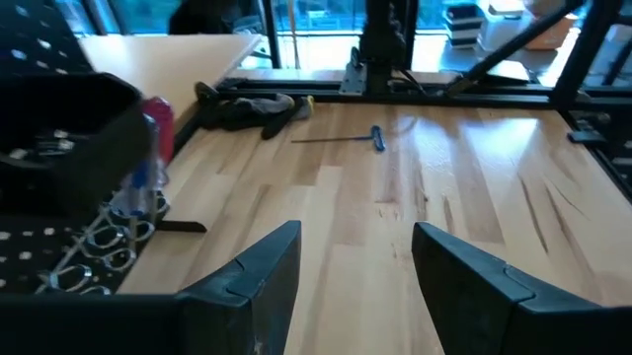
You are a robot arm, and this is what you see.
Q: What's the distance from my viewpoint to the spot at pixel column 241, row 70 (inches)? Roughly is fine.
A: 35 in
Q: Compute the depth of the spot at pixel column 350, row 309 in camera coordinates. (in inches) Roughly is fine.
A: 14 in
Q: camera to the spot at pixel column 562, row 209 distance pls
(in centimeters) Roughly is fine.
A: 45 cm
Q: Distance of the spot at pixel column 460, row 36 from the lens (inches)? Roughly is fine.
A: 122 in
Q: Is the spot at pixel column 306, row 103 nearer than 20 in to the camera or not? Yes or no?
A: no
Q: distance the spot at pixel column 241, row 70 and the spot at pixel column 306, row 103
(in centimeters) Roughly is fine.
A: 31 cm
